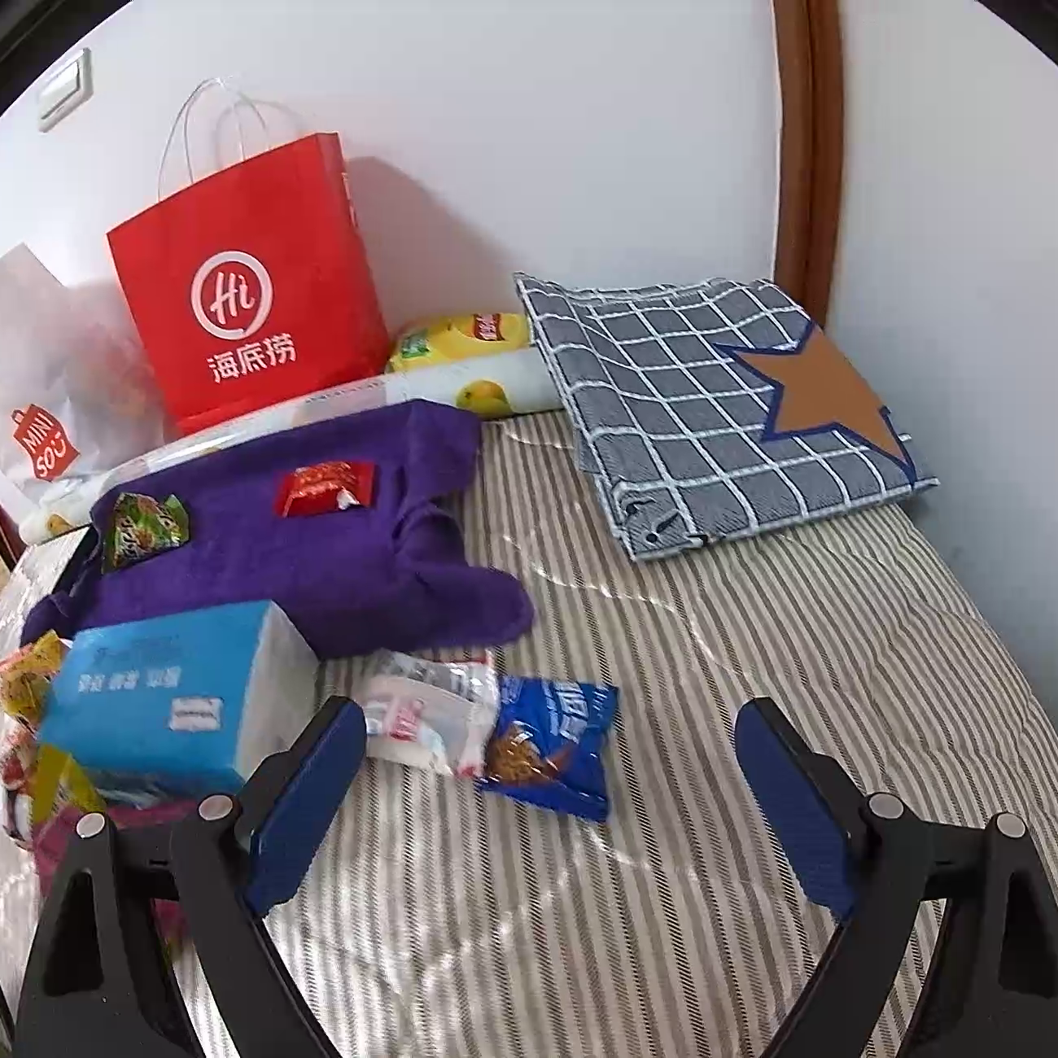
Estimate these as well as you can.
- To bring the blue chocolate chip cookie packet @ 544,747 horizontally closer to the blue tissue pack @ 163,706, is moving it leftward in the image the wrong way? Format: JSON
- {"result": "no"}
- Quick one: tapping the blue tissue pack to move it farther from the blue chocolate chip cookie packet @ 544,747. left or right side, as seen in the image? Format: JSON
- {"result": "right"}
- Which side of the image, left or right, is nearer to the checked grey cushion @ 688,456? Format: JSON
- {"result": "right"}
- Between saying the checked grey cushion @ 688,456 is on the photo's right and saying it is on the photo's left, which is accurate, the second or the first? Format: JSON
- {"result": "the first"}
